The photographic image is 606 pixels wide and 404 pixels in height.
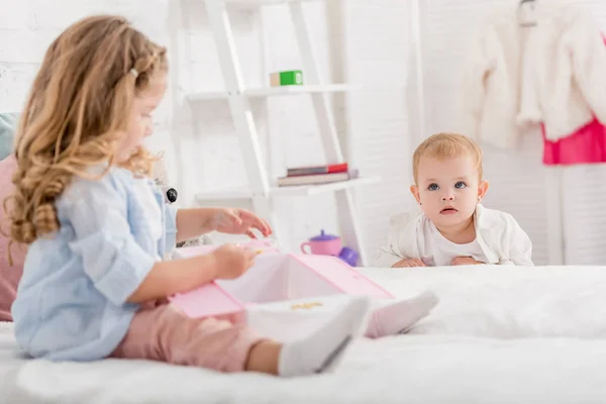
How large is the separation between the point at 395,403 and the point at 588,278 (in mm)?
848

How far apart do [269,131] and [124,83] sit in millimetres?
1919

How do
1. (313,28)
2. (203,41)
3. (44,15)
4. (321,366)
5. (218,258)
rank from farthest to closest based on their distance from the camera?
(313,28) > (203,41) > (44,15) > (218,258) > (321,366)

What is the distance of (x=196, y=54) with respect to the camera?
2.91m

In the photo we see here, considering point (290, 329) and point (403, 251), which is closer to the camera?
point (290, 329)

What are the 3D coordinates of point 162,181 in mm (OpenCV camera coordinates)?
(-364, -53, 2186)

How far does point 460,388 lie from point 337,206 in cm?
223

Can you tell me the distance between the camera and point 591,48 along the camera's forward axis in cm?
346

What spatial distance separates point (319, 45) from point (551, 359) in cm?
264

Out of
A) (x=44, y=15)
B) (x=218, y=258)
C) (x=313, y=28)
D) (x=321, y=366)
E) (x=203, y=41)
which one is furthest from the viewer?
(x=313, y=28)

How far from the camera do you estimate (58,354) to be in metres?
1.30

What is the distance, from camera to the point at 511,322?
55.4 inches

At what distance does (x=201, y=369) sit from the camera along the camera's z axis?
3.89 ft

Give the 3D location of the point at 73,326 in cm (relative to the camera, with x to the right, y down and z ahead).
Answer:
(-35, 19, 130)

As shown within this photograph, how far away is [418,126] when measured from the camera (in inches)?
157

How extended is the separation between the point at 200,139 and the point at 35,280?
64.4 inches

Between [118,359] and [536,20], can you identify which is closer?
[118,359]

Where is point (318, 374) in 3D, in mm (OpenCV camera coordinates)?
(21, 227, 1117)

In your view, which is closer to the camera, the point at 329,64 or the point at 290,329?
the point at 290,329

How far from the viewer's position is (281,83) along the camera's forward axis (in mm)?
2885

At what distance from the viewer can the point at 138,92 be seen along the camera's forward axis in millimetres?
1367

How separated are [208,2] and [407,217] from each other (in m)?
1.00

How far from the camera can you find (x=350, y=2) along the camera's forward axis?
364 centimetres
